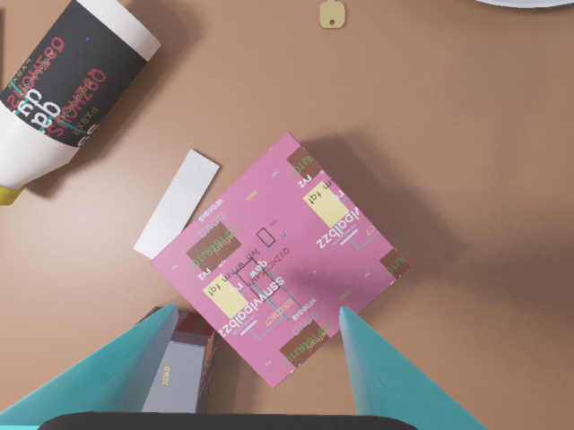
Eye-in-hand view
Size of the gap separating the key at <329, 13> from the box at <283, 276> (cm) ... 8.7 cm
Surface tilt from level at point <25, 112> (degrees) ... 10 degrees
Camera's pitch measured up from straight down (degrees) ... 5 degrees
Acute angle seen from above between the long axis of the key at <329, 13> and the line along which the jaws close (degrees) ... 88 degrees
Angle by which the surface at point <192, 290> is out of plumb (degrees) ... 90 degrees
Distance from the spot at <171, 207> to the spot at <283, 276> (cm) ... 11.0 cm
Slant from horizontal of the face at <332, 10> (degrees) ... 0 degrees
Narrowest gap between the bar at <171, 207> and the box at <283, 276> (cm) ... 0.4 cm
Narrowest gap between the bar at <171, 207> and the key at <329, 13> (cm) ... 12.6 cm
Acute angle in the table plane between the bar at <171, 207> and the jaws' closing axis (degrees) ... 60 degrees
